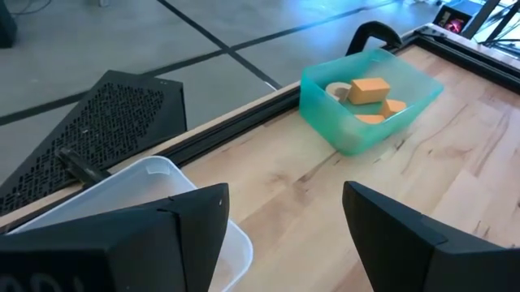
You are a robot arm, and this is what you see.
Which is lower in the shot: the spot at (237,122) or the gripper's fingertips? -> the gripper's fingertips
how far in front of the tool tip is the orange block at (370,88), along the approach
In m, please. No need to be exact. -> 0.33 metres
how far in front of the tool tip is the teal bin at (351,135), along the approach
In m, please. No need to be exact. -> 0.21 metres
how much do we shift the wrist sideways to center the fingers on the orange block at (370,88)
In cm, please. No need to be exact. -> 16 centimetres to the right
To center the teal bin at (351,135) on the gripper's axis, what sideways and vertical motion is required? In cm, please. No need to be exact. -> 10 centimetres to the right, 4 centimetres down
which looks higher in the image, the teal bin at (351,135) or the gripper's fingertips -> the teal bin at (351,135)
